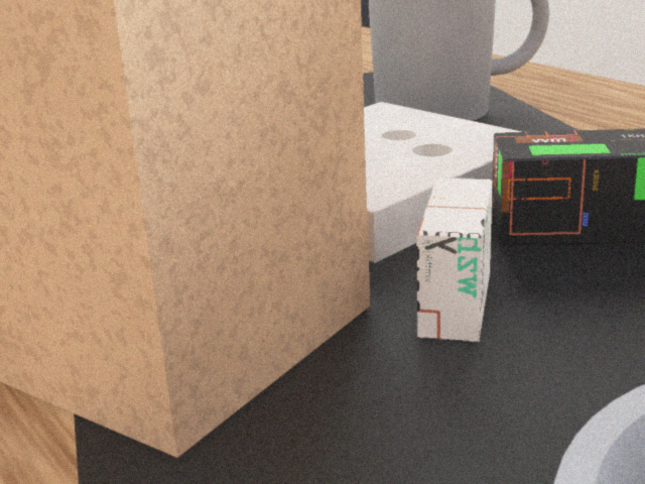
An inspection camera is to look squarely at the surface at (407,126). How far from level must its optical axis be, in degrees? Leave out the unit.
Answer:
87
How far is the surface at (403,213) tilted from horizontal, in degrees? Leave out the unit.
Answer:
90
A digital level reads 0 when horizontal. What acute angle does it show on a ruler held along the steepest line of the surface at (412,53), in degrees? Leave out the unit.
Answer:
88
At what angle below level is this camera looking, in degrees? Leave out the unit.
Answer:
24
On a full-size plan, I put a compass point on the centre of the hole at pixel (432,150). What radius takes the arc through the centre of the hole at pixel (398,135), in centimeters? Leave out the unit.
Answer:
3
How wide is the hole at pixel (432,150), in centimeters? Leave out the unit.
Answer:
2
